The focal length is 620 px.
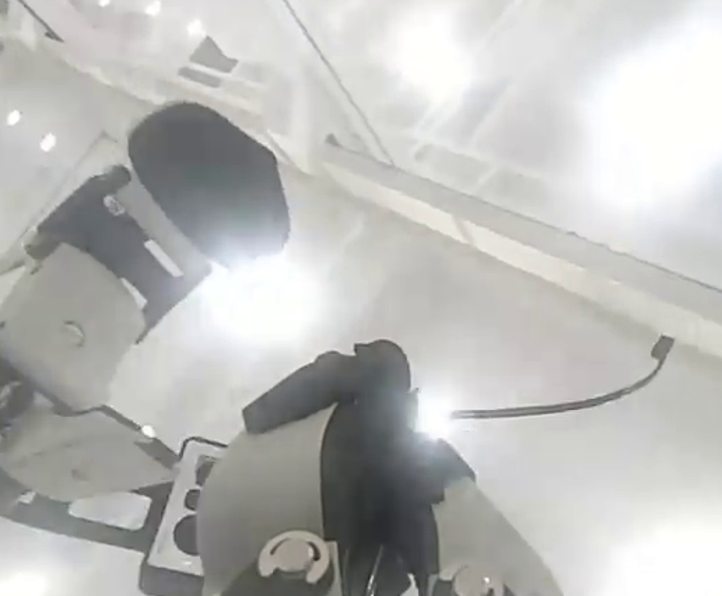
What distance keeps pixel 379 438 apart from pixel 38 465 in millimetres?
141

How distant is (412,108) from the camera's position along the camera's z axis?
6441mm

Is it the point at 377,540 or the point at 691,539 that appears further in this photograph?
the point at 691,539

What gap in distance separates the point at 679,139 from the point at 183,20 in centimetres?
540.8

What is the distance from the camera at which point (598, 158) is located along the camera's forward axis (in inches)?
199.63

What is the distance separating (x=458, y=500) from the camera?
10.4 centimetres

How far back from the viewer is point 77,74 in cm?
776.6

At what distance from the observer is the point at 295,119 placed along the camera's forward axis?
6955 mm

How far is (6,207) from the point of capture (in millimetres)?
7218

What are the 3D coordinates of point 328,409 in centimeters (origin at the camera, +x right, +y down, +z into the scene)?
(-0.6, 2.3, 11.8)

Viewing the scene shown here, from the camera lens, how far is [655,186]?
4.734m

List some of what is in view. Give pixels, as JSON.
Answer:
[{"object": "tie", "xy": [558, 406]}]

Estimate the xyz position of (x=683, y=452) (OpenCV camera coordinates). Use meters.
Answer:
(2.391, 1.172, 4.311)

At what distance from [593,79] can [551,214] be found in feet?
3.602

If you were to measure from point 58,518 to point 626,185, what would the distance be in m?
5.168

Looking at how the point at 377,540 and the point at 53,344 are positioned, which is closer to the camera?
the point at 377,540

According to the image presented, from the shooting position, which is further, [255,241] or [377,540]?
[255,241]

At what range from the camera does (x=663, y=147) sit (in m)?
4.786
